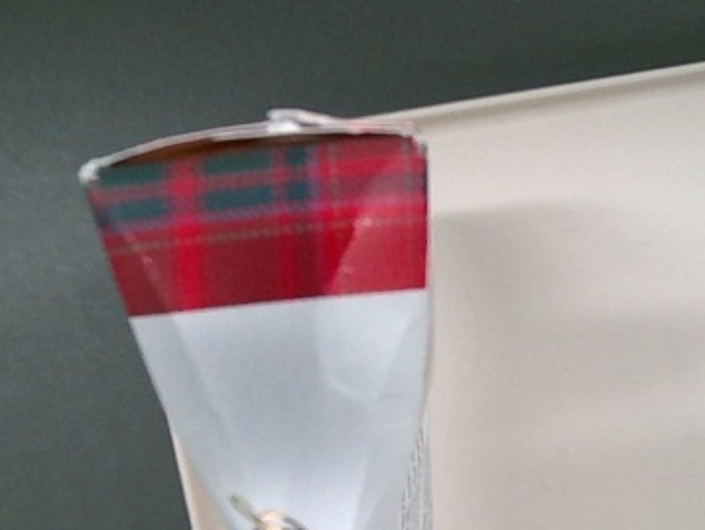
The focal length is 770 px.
(1) How long would a straight line from pixel x=461, y=509 to the red cookie box at x=284, y=343 be? In cm, please. A rough figure will do. Leave out the unit.
Solution: 23
(2) Tell me the distance from the camera to pixel x=461, y=509. In cm, please. A rough figure will do. Leave out the unit.
Solution: 30
(3) Which is farther out, the red cookie box at x=284, y=343 or pixel x=548, y=347?
Solution: pixel x=548, y=347
(4) From the camera, how far is pixel x=329, y=430? In cm, please. A rough figure will do. Leave out the unit.
Solution: 10
(5) How far does the camera sit from pixel x=8, y=501? In cm, please. A rough figure will do. Leave out the unit.
Solution: 30
(6) distance camera pixel x=353, y=188
In cm, please. A rough figure will do. Leave out the unit.
Solution: 10
(7) distance camera pixel x=48, y=296
In cm, please. A rough figure will do. Leave out the unit.
Solution: 30
(8) Could you estimate how far pixel x=658, y=509 is from the camera? In cm, please. A rough figure will do. Leave out the unit.
Solution: 30
